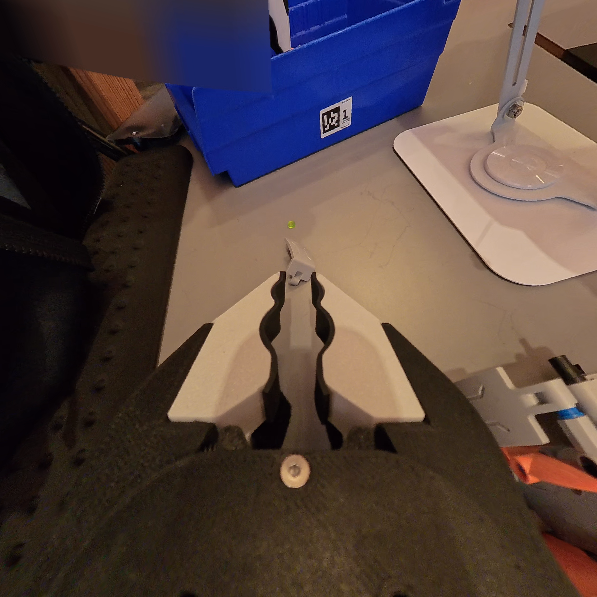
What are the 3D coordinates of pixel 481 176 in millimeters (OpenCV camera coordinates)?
(175, -117, 240)

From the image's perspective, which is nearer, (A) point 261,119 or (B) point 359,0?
(A) point 261,119

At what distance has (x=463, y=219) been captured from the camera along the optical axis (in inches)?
8.86

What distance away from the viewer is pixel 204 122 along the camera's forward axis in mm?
223

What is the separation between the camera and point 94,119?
0.501 meters

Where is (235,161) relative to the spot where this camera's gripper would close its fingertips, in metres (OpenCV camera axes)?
(-0.068, -0.132, 0.115)

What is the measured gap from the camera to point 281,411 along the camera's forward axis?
0.568ft

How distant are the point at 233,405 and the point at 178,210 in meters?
0.276

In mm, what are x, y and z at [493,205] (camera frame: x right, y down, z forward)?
(177, -84, 228)

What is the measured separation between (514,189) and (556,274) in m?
0.090

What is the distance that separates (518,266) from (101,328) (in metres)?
0.334

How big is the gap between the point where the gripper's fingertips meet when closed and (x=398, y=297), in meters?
0.095

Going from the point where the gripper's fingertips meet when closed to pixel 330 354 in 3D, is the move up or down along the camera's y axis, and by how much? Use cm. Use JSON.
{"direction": "down", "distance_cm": 3.3}

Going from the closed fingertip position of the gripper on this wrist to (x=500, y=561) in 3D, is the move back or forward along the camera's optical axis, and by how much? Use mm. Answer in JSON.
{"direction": "back", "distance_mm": 113}

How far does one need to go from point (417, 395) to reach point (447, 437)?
0.011m

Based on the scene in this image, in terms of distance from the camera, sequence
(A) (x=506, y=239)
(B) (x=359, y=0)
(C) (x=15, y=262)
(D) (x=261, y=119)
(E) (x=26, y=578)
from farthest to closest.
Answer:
(B) (x=359, y=0)
(D) (x=261, y=119)
(A) (x=506, y=239)
(C) (x=15, y=262)
(E) (x=26, y=578)

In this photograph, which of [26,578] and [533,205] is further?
[533,205]

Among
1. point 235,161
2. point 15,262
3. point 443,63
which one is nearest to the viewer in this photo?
point 15,262

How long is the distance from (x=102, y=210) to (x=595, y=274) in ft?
1.492

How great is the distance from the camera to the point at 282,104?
24.0 centimetres

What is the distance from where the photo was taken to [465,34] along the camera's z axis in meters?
0.399

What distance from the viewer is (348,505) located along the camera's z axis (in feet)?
0.147

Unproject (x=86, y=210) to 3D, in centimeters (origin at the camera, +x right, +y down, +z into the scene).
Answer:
(-22.3, -9.2, 26.3)

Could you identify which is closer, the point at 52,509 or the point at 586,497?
the point at 586,497

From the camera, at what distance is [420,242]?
0.734ft

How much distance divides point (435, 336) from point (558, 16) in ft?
1.922

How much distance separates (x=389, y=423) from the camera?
0.205ft
